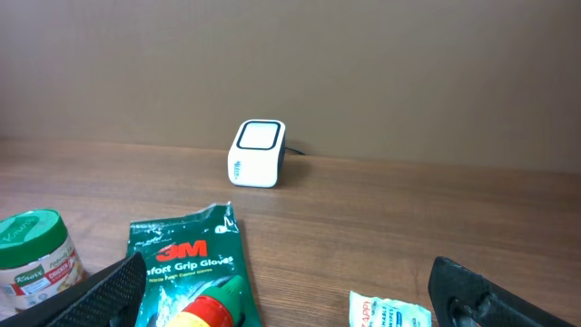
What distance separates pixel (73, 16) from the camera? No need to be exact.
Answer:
62 centimeters.
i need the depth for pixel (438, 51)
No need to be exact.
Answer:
51 centimeters.
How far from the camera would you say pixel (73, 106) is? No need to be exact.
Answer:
73 centimeters.
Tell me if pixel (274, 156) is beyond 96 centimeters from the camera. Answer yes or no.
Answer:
No.
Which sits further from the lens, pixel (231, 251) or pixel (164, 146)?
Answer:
Pixel (164, 146).
